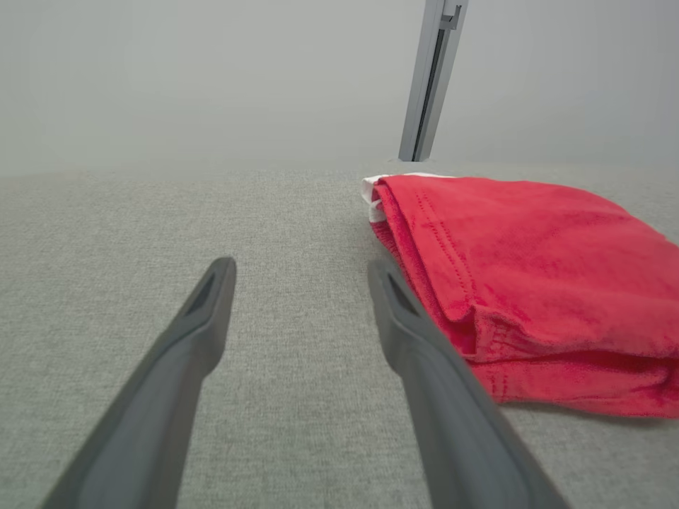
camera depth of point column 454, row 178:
0.237m
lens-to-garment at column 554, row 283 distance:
0.169m
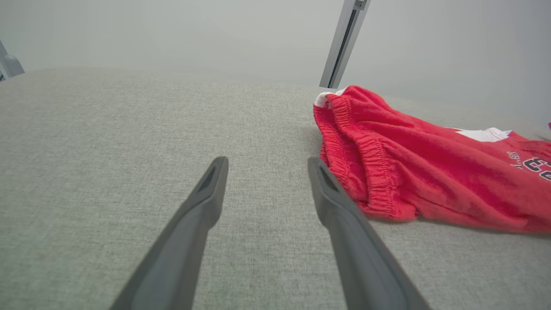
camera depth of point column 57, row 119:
0.212m
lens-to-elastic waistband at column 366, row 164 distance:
0.170m
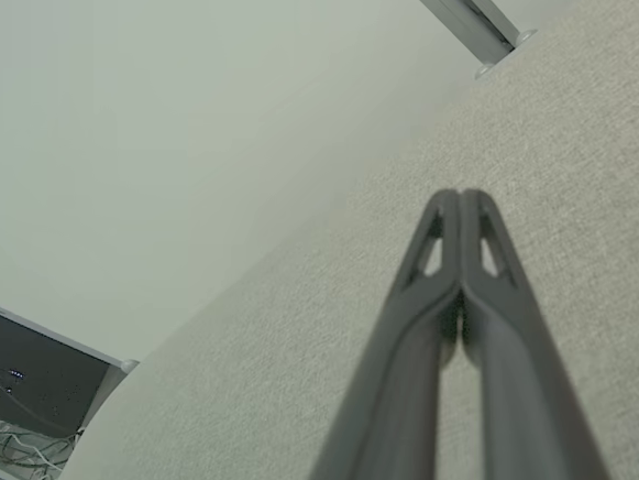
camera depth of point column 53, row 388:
1.865m
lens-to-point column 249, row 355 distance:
0.409m
